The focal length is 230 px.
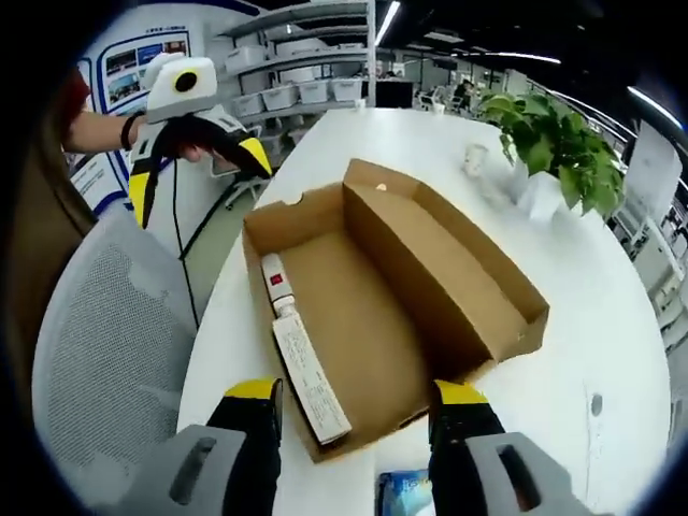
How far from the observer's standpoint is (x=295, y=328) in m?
0.197

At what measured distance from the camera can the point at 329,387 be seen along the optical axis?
0.164 meters

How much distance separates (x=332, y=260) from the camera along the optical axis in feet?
1.075

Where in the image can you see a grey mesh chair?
[108,355]

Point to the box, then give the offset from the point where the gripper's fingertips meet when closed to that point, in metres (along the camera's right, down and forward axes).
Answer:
(452, 280), offset (0.085, -0.053, 0.085)

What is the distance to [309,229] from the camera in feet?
1.096

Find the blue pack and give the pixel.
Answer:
[406,497]

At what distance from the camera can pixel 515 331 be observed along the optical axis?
0.200 m

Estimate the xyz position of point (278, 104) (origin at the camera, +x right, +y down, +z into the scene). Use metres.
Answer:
(-0.722, -1.624, 1.591)

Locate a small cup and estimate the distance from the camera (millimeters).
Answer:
[473,161], 497 millimeters

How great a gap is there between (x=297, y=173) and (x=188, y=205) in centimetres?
150.2

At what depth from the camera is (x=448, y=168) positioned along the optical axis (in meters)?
0.546

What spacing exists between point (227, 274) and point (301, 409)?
256 millimetres

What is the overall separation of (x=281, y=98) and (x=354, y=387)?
231.1 cm

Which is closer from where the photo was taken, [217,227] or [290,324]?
[290,324]

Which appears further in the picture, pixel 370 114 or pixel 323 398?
pixel 370 114

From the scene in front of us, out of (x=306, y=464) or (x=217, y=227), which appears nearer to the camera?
(x=306, y=464)

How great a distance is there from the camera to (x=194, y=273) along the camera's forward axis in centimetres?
132.5

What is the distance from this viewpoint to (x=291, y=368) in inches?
6.81

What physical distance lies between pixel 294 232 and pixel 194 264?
1.526 m

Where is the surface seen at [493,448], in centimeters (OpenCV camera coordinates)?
(4.2, 5.2, 4.5)
